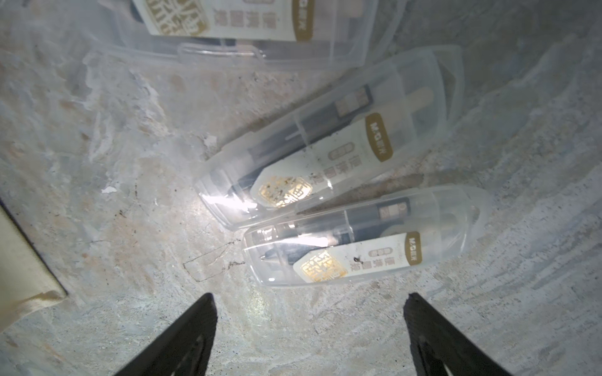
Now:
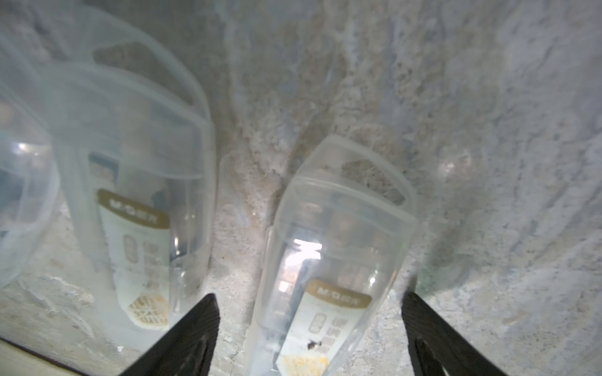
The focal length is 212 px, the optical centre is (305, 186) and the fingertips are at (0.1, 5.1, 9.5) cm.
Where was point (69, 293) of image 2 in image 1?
[142, 109]
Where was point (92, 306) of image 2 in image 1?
[150, 137]
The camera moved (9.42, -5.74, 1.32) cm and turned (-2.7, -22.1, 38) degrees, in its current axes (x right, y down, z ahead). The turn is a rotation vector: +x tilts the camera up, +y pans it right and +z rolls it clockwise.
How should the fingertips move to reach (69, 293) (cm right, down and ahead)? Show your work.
Match in image 1: (142, 109)
Lens distortion: small
Without the rotation = (142, 109) rotated by (2.7, 22.1, -38) degrees = (229, 187)
Shift in x = 229 - 69 = 160 px
Pixels from centre = 229 - 305 = -76 px
Depth = (focal length * move right - pixels from centre * move ahead) / shift = (212 * 9.42 - (-76) * 1.32) / 160 = (1997.04 - (-100.32)) / 160 = 2097.36 / 160 = 13.1 cm
Right of the camera ≈ -14.7 cm
Down from the camera ≈ 6.2 cm
Offset = (right, down, depth) - fingertips = (-14.7, 6.2, 13.1) - (0.1, 5.1, 9.5) = (-14.8, 1.1, 3.6) cm
Between the fingers? no
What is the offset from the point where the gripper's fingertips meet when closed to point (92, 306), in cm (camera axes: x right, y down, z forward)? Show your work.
Match in image 1: (150, 137)
Lens distortion: small
Without the rotation = (150, 137) rotated by (2.7, 22.1, -38) degrees = (247, 201)
Shift in x = 247 - 92 = 155 px
Pixels from centre = 247 - 305 = -58 px
Depth = (focal length * move right - pixels from centre * move ahead) / shift = (212 * 9.42 - (-58) * 1.32) / 155 = (1997.04 - (-76.56)) / 155 = 2073.6 / 155 = 13.4 cm
Right of the camera ≈ -13.6 cm
Down from the camera ≈ 7.1 cm
Offset = (right, down, depth) - fingertips = (-13.6, 7.1, 13.4) - (0.1, 5.1, 9.5) = (-13.7, 2.0, 3.9) cm
Between the fingers? no
